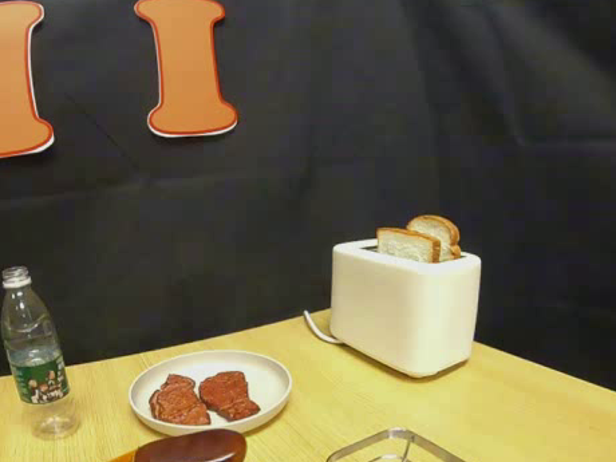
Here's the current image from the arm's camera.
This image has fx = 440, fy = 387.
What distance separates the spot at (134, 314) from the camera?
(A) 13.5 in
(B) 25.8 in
(B) 25.8 in
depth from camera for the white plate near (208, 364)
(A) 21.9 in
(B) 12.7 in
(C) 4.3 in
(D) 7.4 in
(A) 21.9 in
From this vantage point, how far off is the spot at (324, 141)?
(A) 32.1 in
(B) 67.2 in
(A) 32.1 in
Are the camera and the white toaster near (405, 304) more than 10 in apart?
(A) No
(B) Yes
(B) Yes
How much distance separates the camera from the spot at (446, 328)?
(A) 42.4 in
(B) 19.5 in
(B) 19.5 in
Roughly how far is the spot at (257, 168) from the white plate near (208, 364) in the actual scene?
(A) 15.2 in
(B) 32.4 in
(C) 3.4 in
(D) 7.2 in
(A) 15.2 in
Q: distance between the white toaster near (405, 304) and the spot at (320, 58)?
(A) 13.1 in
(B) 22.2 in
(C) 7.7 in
(B) 22.2 in
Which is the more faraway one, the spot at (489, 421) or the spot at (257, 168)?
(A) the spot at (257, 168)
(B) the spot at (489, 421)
(A) the spot at (257, 168)
